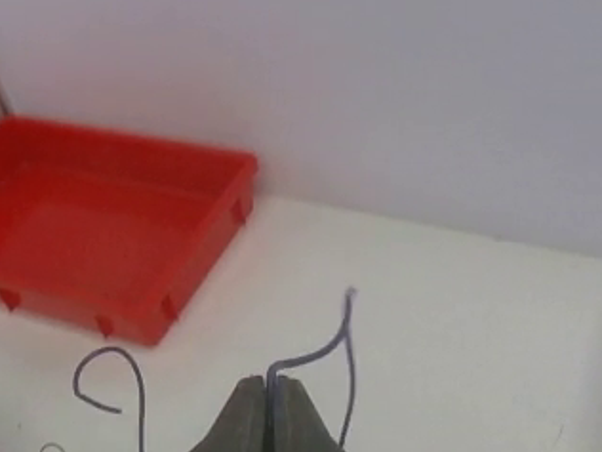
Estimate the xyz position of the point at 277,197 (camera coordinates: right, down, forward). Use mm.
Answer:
(-32, -40, 1027)

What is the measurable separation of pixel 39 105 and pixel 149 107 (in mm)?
211

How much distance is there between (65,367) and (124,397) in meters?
0.09

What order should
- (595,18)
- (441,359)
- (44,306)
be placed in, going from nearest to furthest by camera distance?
(595,18), (441,359), (44,306)

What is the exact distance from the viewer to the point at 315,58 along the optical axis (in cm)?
86.5

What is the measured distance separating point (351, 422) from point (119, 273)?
1.238 ft

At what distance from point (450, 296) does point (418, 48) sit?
0.898 feet

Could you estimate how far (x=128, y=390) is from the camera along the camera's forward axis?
799 mm

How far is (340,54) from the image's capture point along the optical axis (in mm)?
848

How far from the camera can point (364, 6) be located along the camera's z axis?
801mm

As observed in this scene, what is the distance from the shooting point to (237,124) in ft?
3.21

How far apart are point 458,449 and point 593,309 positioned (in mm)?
239

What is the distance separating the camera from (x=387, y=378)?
2.555ft

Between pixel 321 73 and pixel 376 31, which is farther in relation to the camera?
pixel 321 73

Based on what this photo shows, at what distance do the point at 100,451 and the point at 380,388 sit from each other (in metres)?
0.30

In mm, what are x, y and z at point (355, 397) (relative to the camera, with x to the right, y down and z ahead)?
(57, 176, 763)

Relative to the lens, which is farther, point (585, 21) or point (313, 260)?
point (313, 260)

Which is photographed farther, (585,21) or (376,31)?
(376,31)

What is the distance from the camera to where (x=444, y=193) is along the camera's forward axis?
91.1 cm

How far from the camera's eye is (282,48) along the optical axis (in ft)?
2.87

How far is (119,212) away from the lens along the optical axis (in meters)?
1.04

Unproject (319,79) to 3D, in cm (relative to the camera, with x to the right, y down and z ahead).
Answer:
(2.1, -16.8, 88.0)

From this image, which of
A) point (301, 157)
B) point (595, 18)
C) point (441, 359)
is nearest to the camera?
point (595, 18)
